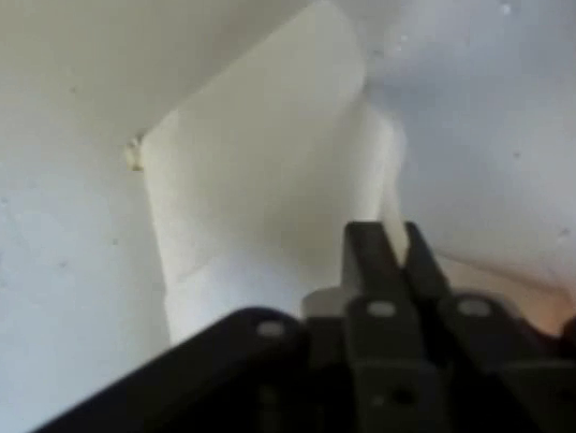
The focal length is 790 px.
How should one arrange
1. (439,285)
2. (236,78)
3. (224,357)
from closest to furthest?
1. (224,357)
2. (439,285)
3. (236,78)

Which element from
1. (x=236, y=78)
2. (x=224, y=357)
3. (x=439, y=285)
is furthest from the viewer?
(x=236, y=78)

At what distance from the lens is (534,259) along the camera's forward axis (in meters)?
0.195

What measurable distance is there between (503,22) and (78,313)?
119 millimetres

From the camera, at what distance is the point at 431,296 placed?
138 millimetres

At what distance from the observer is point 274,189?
18.2 centimetres

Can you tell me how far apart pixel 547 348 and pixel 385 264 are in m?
0.034

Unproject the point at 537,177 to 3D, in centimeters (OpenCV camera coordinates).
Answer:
(5.9, -0.9, 19.0)

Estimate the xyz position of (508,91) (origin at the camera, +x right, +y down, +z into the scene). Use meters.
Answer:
(0.051, -0.029, 0.185)

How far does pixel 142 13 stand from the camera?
17.1 centimetres

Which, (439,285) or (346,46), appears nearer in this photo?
(439,285)

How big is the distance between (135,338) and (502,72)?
0.348 ft

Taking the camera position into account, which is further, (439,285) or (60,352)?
(60,352)

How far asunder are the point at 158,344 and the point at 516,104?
0.101m

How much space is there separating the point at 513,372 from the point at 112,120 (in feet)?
0.349

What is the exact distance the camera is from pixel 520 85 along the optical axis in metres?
0.185

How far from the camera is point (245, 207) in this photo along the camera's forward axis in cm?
18.2

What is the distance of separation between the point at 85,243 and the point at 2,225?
19 mm

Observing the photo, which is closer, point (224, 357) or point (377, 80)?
point (224, 357)

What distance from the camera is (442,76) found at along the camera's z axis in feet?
0.599

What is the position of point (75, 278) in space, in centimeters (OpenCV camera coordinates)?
(-5.0, 1.5, 18.2)

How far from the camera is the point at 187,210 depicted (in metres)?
0.181

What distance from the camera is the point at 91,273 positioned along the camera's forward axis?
18.2cm
